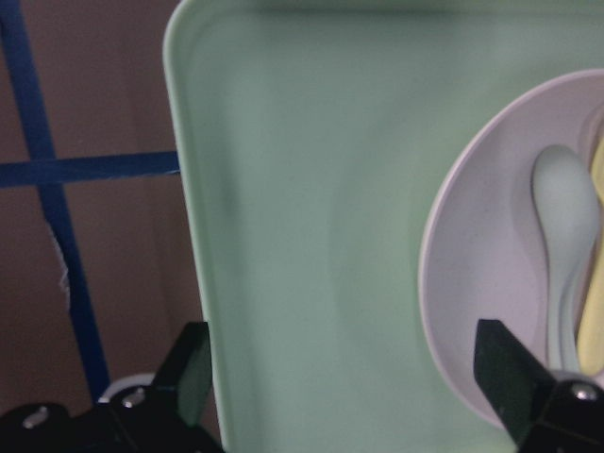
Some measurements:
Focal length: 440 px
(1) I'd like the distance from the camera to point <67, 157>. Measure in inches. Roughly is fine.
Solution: 7 inches
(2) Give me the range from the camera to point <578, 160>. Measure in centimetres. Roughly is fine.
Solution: 23 centimetres
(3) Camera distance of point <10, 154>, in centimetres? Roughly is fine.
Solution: 18 centimetres
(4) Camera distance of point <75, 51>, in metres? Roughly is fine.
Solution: 0.18 metres
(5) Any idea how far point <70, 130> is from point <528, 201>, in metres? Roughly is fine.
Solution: 0.22 metres
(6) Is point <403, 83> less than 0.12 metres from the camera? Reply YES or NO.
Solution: NO
